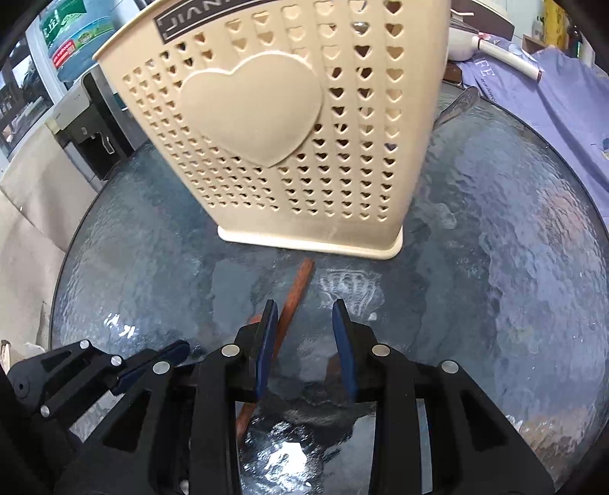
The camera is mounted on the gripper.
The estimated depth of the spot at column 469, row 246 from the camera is 14 centimetres.
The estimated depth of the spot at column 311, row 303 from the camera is 14 centimetres.
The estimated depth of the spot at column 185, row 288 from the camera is 16 centimetres.
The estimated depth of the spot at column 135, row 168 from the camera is 29 centimetres.
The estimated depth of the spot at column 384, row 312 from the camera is 13 centimetres.
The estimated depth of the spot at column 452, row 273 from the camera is 13 centimetres.
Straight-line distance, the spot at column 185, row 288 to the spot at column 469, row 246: 21 centimetres.
